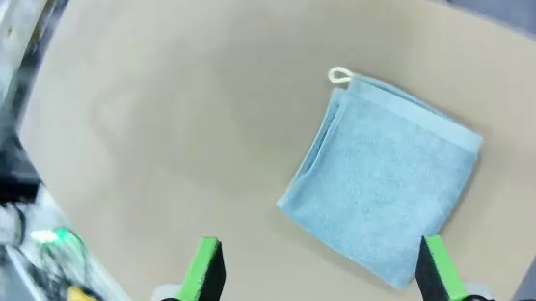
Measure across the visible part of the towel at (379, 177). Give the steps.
True size ≈ 17.0 cm
Edge pixels: (314, 140), (447, 217)
Size in pixels = √((447 - 314)² + (217 - 140)²) = 154 px
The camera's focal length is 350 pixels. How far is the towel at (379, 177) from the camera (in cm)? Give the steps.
Depth = focal length · true size / size in pixels = 350 · 17.0 / 154 = 38.6 cm
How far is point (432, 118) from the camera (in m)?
0.34
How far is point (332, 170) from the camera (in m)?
0.39
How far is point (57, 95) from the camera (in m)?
0.71
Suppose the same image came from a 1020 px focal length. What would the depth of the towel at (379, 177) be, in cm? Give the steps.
Depth = focal length · true size / size in pixels = 1020 · 17.0 / 154 = 112.6 cm
